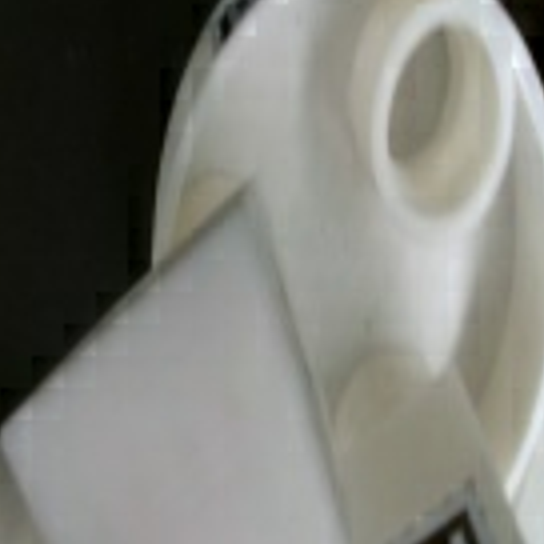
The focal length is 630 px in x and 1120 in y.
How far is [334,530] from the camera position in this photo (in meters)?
0.085

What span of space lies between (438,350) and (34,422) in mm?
129

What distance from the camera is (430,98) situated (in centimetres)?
16.6

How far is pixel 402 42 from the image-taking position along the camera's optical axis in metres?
0.138

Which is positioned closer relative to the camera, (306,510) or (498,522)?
(306,510)

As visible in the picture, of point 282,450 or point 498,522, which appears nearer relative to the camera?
point 282,450

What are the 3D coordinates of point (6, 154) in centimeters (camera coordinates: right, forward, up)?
(-7.0, 16.2, 1.7)

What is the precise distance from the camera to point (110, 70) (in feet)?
0.530

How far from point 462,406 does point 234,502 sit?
0.277 feet

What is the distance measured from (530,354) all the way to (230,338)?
0.373 feet

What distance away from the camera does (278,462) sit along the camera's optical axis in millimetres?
81

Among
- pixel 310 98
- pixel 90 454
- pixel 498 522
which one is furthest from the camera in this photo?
pixel 310 98

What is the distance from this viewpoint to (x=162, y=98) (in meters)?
0.165

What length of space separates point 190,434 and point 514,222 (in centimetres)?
11.5

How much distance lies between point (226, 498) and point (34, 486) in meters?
0.024

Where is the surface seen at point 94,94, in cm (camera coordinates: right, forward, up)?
(-4.6, 16.2, 2.6)

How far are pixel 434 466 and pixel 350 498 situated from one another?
0.020m

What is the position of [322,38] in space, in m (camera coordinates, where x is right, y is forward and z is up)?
(0.012, 0.156, 0.032)

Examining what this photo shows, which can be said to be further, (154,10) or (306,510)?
(154,10)

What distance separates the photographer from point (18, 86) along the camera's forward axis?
0.522ft

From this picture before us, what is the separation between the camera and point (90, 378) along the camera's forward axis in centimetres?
7.5

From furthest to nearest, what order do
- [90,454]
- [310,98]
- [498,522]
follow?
[310,98] → [498,522] → [90,454]

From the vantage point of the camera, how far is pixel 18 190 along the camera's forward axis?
0.540ft
